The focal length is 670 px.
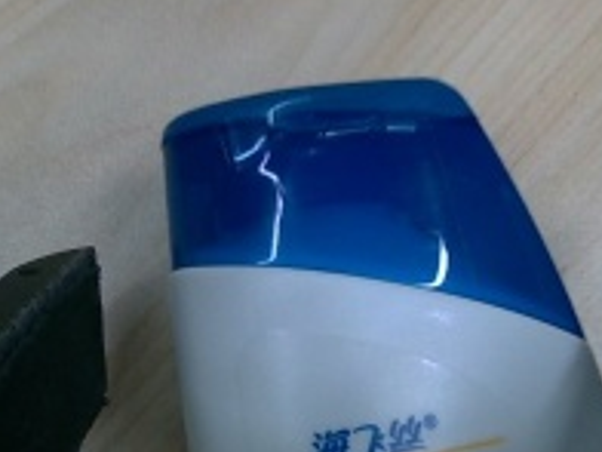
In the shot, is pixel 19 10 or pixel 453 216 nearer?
pixel 453 216

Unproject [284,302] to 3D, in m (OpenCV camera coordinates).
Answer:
(-0.002, 0.009, 0.076)

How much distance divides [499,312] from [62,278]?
5.2 cm

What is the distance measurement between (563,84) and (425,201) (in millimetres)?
56

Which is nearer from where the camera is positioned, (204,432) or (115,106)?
(204,432)

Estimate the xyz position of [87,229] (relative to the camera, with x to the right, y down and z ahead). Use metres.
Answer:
(-0.035, 0.001, 0.111)

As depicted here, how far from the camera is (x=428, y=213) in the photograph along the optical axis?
0.079 meters

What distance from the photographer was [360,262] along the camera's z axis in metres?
0.077

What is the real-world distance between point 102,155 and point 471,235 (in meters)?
0.065

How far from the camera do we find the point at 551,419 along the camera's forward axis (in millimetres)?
78

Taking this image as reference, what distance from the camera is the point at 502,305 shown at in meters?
0.079

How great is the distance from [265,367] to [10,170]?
63 mm

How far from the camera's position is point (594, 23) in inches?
4.81

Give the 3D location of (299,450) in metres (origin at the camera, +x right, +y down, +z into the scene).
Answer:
(0.000, 0.025, 0.073)

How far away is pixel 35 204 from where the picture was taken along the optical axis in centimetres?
11.1

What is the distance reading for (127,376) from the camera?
0.351 feet

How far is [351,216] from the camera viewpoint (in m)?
0.078

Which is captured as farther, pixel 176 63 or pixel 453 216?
pixel 176 63

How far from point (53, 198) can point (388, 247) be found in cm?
6.2

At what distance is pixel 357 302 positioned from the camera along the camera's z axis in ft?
0.248
